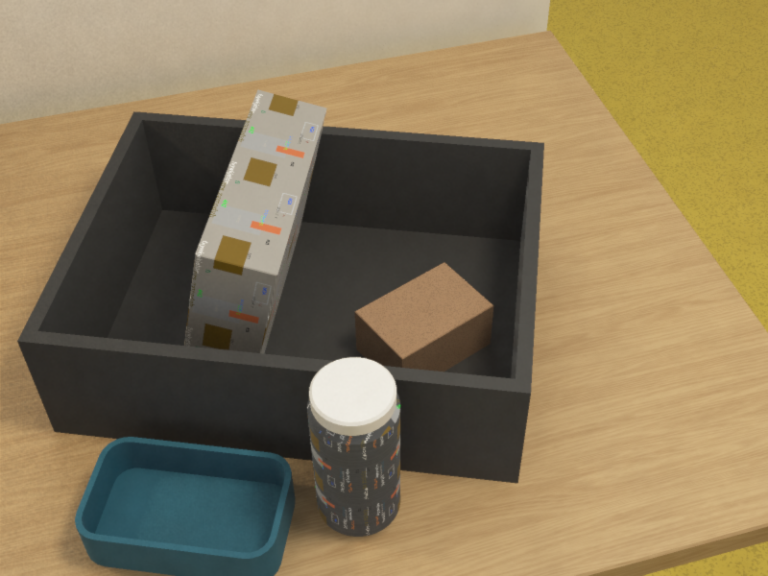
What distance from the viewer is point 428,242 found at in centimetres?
105.2

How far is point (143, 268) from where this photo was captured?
3.385 feet

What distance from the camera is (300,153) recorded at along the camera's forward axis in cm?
89.6

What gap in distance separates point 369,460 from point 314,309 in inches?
10.72

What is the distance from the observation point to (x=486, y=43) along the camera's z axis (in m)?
1.306

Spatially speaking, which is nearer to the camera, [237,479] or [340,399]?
[340,399]

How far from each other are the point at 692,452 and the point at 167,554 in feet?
1.437

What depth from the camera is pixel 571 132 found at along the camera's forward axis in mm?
1178

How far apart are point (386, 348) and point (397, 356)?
0.057 ft

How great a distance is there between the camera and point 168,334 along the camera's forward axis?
97.0cm

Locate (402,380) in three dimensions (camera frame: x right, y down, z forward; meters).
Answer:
(0.014, 0.070, 0.780)

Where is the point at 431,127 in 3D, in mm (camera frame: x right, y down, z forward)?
(54, -184, 1189)

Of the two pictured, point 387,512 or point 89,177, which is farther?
point 89,177

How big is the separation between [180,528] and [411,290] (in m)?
0.286

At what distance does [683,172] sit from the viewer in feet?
8.300

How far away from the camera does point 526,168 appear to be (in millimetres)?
984

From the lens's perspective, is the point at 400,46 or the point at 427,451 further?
the point at 400,46
